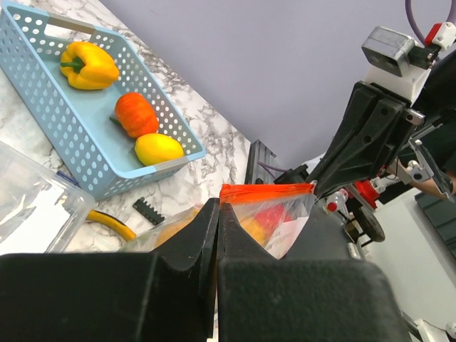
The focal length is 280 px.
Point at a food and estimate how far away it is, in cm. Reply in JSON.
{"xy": [89, 69], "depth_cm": 45.2}
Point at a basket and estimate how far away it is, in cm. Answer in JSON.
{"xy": [95, 149], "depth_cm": 33.9}
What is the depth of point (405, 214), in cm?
260.8
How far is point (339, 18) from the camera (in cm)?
72.1
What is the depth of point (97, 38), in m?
0.498
